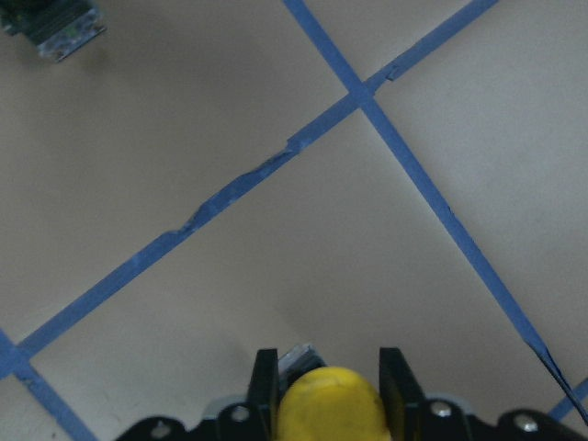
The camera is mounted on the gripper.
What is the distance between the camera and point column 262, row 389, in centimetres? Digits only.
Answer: 12.8
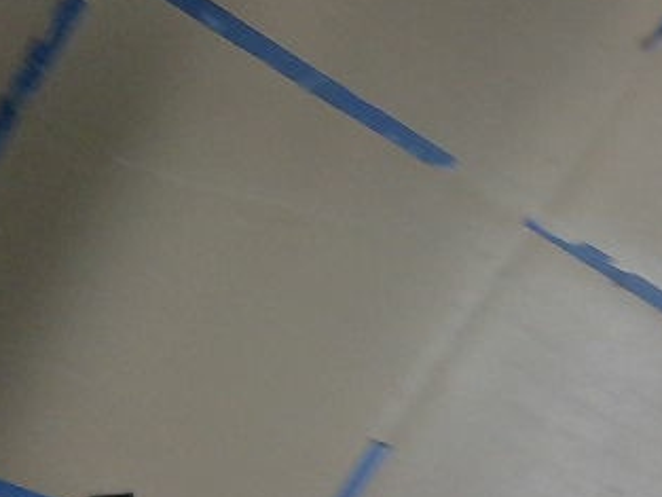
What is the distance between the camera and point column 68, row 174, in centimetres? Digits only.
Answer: 42.1
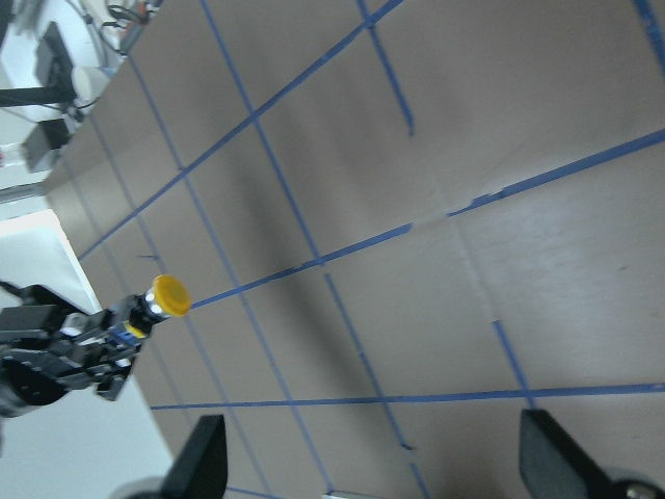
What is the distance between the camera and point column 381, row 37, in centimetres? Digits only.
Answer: 55.7
